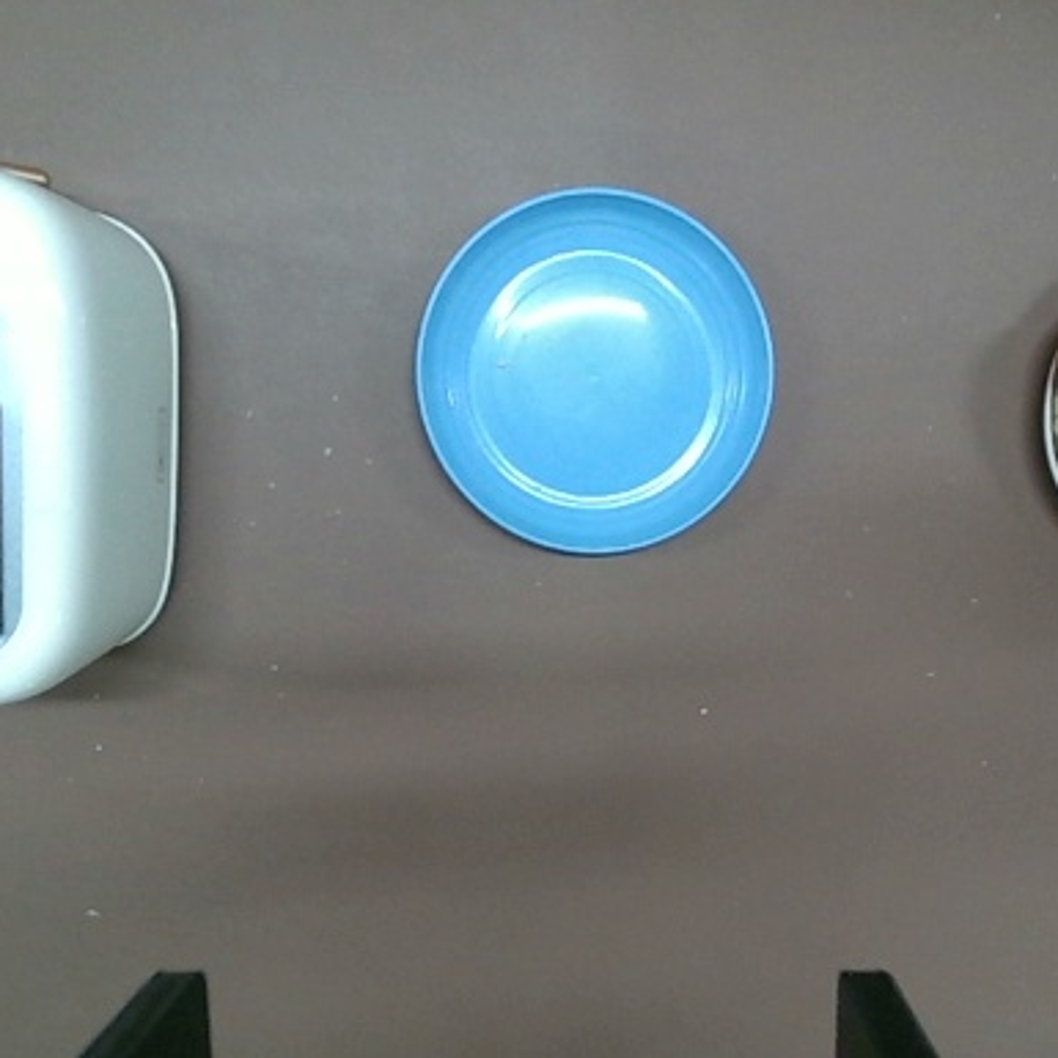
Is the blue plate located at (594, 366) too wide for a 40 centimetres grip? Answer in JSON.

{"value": false}

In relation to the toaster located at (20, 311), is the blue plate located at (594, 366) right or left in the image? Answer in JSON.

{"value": "right"}

